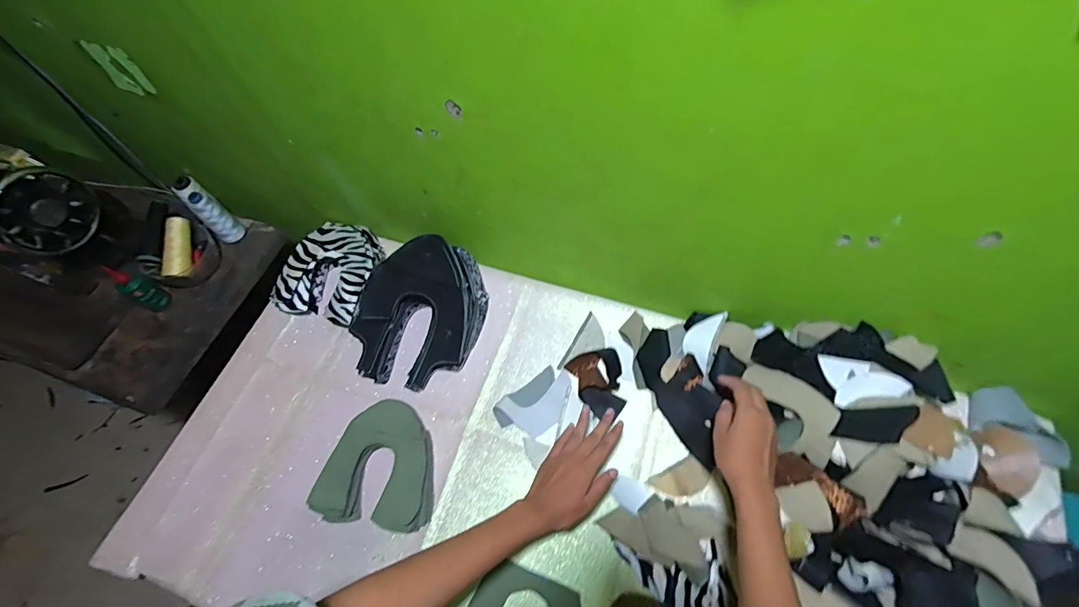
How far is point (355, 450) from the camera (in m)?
0.642
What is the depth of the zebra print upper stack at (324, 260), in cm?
80.0
